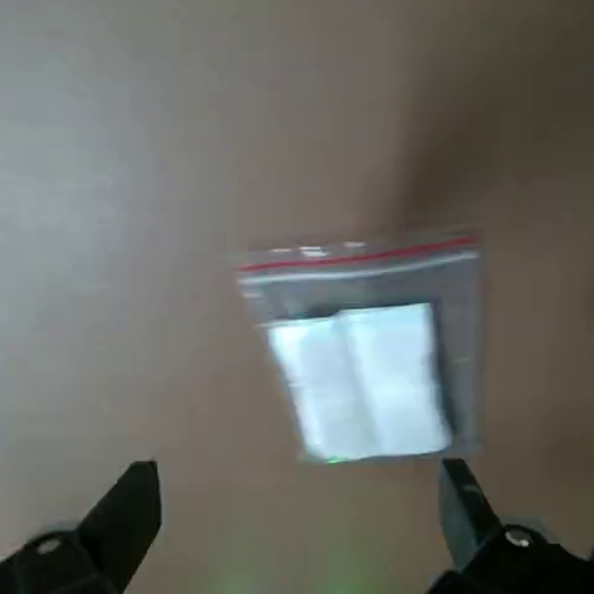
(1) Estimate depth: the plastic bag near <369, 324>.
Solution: ~203 millimeters
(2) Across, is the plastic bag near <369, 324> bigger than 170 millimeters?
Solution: no
